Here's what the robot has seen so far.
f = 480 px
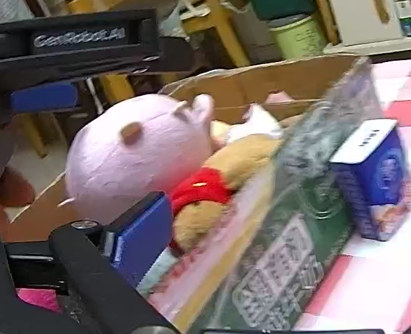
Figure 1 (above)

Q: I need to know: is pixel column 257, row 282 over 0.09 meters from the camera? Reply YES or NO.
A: YES.
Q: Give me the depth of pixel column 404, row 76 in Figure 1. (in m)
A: 0.428 meters.
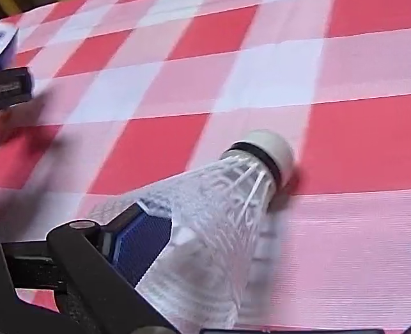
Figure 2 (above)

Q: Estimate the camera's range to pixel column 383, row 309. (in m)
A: 0.136 meters.
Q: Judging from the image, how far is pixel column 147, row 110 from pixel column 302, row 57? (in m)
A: 0.088 meters.
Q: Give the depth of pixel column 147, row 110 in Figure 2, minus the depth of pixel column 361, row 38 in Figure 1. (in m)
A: -1.107 meters.
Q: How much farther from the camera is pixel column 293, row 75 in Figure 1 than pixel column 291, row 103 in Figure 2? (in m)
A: 0.102 meters.
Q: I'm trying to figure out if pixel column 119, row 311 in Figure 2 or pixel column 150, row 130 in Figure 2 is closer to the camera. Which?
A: Pixel column 119, row 311 in Figure 2.
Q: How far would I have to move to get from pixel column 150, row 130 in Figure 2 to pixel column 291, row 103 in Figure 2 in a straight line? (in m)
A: 0.075 meters.
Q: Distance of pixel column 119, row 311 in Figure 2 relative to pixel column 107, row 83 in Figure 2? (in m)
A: 0.246 meters.
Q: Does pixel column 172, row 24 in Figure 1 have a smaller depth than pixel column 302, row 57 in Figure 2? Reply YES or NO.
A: NO.
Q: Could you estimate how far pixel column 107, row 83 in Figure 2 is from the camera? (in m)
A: 0.300 meters.
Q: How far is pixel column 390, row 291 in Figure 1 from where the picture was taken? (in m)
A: 0.228 meters.
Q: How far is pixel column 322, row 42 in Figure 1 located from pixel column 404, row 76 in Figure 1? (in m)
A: 1.163 meters.
